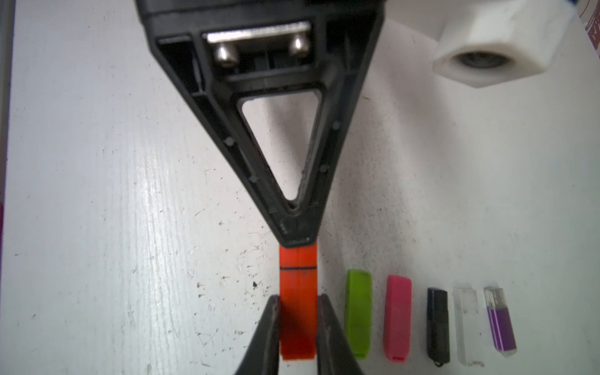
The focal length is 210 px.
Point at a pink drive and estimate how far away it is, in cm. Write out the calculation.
Position in the image: (397, 317)
Opposite edges: (384, 317), (411, 319)
Size in pixels = sqrt((411 - 384)^2 + (319 - 317)^2) = 27 px
Real size: about 2.1 cm
Distance = focal length * real size / size in pixels = 210 * 2.1 / 27 = 16.3 cm
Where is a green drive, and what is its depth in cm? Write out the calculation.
Position in the image: (359, 312)
Opposite edges: (345, 313), (371, 314)
Size in pixels = sqrt((371 - 345)^2 + (314 - 313)^2) = 26 px
Real size: about 2.1 cm
Distance = focal length * real size / size in pixels = 210 * 2.1 / 26 = 17.0 cm
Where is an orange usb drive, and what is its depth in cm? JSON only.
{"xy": [298, 282], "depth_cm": 9.3}
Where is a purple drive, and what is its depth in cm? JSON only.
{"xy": [502, 321], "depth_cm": 18.8}
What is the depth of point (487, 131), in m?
0.24
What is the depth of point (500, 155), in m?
0.24
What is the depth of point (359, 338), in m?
0.16
